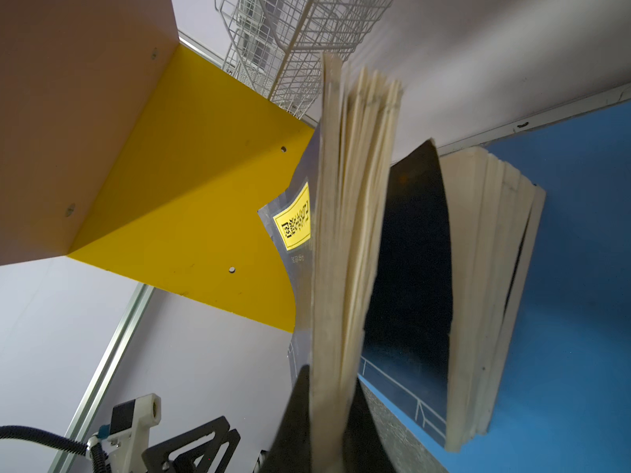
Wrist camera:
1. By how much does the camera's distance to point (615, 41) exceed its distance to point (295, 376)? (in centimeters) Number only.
8
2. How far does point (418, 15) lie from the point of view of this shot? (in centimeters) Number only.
31
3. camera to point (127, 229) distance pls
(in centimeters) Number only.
24
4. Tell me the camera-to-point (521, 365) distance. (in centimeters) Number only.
13
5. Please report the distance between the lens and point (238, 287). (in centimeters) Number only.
27
